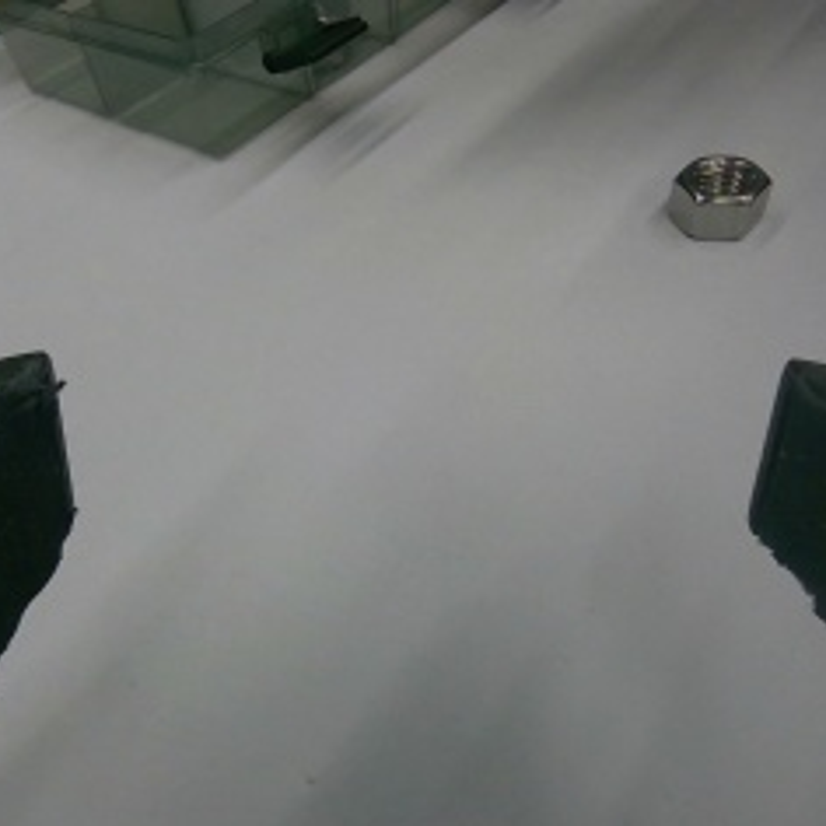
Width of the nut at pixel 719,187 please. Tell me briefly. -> To fit around the nut at pixel 719,187, the fingers should spread 2.4 centimetres.
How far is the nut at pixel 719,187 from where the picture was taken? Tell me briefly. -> The depth of the nut at pixel 719,187 is 19.9 centimetres.
